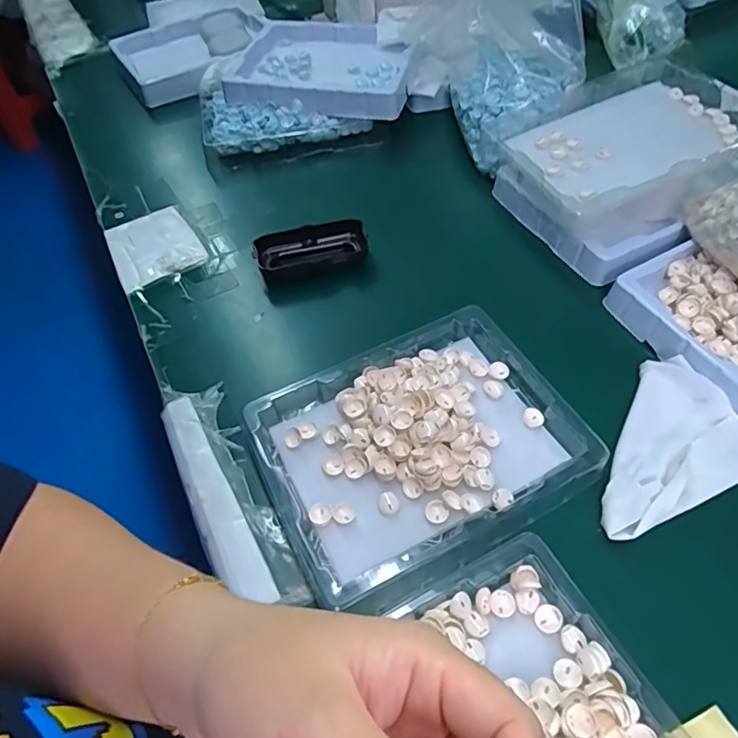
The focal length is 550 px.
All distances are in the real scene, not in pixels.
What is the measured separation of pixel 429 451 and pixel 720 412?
0.746 feet

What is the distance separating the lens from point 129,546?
0.268m

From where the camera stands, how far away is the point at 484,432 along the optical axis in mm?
407

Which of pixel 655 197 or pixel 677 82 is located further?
pixel 677 82

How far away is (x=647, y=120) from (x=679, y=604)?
439 millimetres

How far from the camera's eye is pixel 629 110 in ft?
1.814

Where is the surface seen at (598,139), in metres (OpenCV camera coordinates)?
(0.223, -0.223, 0.532)

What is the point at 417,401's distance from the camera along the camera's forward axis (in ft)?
1.326

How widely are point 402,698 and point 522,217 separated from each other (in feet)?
1.618

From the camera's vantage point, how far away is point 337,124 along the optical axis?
0.650m

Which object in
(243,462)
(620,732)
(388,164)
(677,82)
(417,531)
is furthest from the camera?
(388,164)

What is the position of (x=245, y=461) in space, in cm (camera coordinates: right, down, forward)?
(-9.4, 7.1, 42.0)

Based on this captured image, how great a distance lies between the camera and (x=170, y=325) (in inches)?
20.38

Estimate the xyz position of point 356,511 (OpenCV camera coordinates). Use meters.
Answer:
(-0.009, 0.098, 0.379)

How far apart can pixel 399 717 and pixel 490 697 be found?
3.0cm

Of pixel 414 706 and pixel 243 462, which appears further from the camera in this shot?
pixel 243 462

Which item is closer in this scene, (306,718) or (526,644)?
(306,718)

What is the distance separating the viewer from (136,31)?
839 millimetres

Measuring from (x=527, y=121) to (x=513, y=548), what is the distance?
44.3cm

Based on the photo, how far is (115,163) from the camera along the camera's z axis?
0.698m

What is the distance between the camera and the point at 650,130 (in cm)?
52.5

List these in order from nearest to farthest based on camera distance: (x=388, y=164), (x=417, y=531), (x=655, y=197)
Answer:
(x=417, y=531), (x=655, y=197), (x=388, y=164)

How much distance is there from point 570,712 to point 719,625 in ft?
0.452
